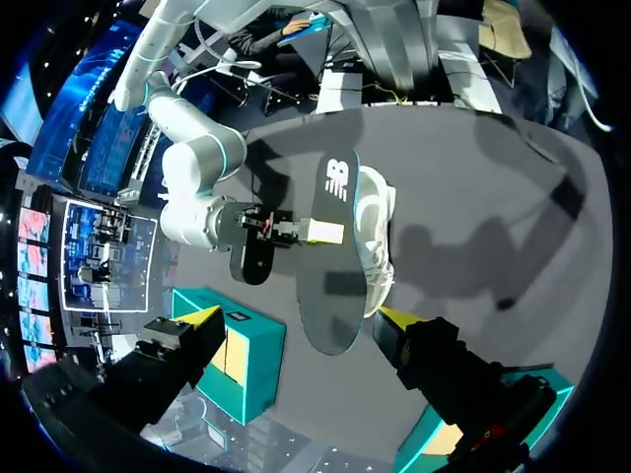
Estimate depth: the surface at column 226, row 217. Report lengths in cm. ~28.5 centimetres
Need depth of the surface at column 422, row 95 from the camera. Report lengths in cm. ~63.1 centimetres
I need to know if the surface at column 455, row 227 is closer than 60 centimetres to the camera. Yes
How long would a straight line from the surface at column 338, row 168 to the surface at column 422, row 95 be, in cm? ~76.9 centimetres
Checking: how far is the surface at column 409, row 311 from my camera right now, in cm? ~37.3 centimetres
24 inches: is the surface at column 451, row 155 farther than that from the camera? No
